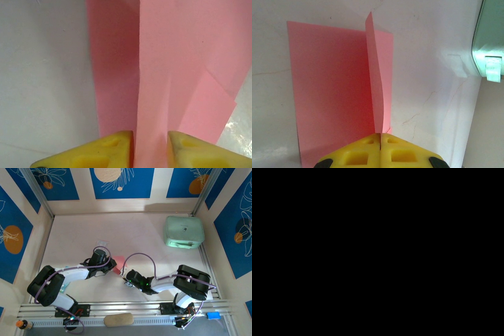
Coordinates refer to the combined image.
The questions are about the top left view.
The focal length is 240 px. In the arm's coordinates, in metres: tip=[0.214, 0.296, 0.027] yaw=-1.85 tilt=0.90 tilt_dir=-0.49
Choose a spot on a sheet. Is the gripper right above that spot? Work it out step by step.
Sheet: pixel (198, 20)
Spot straight below the gripper: (148, 143)
Offset right in the picture ≈ 0.030 m
Offset up in the picture ≈ 0.068 m
Picture right, in the arm's axes = (cos(yaw), sin(yaw)) = (cos(-1.85), sin(-1.85)) = (-0.276, -0.961)
Picture up, in the arm's axes = (-sin(yaw), cos(yaw)) = (0.961, -0.276)
Move = offset right × picture right + offset up × picture up = 0.030 × (-0.276, -0.961) + 0.068 × (0.961, -0.276) = (0.057, -0.048) m
Goal = tip + move = (0.214, 0.296) + (0.057, -0.048) = (0.271, 0.248) m
Length of the move = √(0.057² + (-0.048)²) = 0.075 m
Lined up (within 0.02 m)? 0.075 ≥ 0.02, so no
